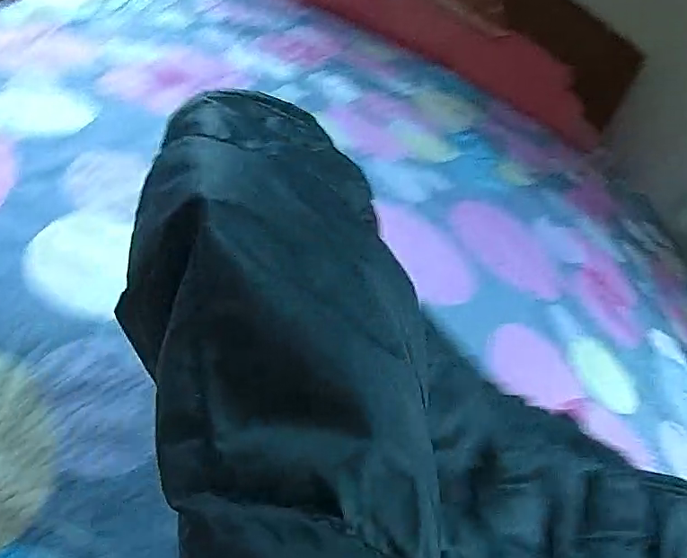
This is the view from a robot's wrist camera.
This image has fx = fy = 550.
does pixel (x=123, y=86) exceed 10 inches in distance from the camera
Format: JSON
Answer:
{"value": true}
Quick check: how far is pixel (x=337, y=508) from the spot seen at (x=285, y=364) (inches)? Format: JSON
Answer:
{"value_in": 1.0}
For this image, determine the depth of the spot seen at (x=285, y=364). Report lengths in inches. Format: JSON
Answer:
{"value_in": 3.5}
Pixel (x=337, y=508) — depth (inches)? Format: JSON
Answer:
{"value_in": 3.1}
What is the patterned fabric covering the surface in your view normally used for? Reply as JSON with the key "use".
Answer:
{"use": "covering a bed"}
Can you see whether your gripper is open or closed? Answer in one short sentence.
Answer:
I can't tell, because no gripper fingers or jaws are clearly visible in the photo.
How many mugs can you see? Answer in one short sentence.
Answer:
I can see zero mugs.
